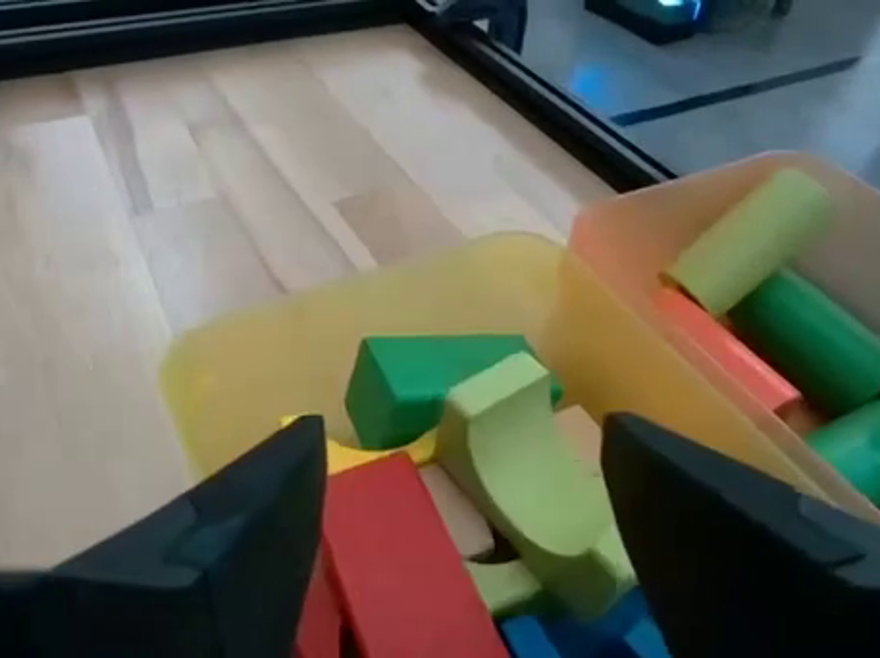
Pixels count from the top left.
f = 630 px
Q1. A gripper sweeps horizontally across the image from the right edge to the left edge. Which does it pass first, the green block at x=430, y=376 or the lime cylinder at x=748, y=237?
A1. the lime cylinder

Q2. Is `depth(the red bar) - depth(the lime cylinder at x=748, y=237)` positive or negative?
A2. negative

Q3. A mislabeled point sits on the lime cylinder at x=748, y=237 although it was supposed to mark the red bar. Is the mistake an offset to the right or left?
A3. right

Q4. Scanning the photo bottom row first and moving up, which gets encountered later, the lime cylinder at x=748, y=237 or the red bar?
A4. the lime cylinder

